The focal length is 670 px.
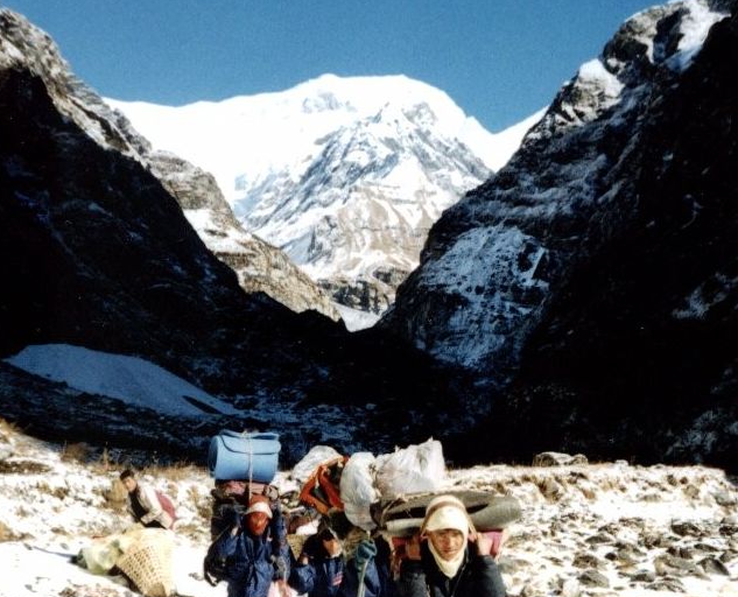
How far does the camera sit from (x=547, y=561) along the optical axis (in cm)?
1041

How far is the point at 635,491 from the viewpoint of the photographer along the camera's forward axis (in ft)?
50.2

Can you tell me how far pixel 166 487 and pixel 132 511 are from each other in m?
4.55

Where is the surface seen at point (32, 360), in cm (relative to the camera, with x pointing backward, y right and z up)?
(-4680, -2353, -435)

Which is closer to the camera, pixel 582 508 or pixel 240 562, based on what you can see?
pixel 240 562

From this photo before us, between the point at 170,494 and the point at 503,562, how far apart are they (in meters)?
6.52

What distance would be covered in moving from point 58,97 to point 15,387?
48.1 metres

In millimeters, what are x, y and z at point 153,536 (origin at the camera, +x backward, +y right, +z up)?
(-8052, -2587, -2858)

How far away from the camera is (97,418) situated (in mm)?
36169

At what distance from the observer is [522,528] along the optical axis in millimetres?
12657

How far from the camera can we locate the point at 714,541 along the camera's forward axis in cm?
1140

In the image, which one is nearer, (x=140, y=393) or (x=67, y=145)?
(x=140, y=393)

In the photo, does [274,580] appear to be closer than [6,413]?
Yes

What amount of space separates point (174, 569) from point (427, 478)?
5.84 m

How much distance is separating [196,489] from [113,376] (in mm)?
40533

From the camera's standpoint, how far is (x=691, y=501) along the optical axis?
1492 cm

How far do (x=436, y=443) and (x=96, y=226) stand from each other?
6750cm

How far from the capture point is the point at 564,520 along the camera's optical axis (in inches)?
521

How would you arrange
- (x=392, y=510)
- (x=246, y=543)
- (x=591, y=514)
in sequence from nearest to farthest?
(x=392, y=510)
(x=246, y=543)
(x=591, y=514)

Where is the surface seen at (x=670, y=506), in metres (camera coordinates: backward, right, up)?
(-14.56, 6.54, -4.51)

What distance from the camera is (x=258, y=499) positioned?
17.8 ft

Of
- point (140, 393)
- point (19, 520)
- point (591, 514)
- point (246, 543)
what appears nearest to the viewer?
point (246, 543)

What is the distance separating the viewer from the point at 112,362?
52.9 m
